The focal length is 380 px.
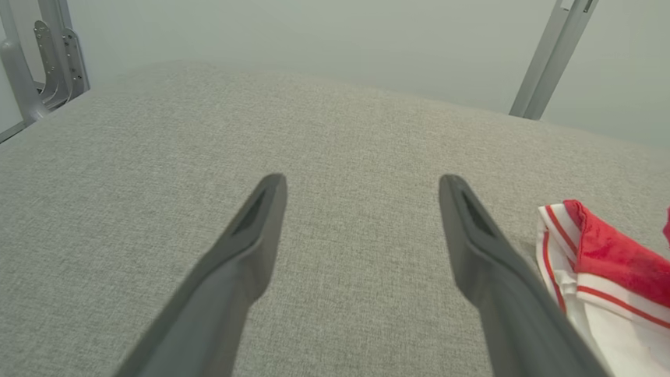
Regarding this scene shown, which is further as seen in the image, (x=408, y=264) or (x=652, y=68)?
(x=652, y=68)

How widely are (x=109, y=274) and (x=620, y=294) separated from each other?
0.306 metres

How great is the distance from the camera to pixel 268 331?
20.1 cm

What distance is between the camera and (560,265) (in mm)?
249

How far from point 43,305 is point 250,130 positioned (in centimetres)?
19.2

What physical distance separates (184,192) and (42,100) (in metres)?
0.780

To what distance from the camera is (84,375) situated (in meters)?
0.176

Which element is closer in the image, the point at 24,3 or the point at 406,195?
the point at 406,195

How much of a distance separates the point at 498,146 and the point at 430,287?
0.665ft

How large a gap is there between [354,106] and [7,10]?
66.3cm

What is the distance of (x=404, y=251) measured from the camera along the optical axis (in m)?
0.249

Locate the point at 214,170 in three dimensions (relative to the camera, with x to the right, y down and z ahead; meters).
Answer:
(-0.090, -0.013, 0.288)

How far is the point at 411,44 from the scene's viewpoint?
0.691 metres

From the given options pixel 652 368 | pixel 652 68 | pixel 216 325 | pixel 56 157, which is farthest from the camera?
pixel 652 68

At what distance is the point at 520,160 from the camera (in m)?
0.354

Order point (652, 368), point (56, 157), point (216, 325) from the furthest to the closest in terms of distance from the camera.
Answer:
point (56, 157), point (652, 368), point (216, 325)

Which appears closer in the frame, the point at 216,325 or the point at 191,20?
the point at 216,325

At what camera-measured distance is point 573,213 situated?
259 millimetres

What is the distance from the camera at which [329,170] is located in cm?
30.2

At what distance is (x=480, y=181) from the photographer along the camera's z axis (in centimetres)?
31.6

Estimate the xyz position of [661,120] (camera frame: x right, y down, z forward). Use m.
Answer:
(0.654, -0.135, 0.707)

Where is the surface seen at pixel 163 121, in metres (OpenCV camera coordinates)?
(-0.150, -0.059, 0.333)

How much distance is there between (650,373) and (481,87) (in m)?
0.627
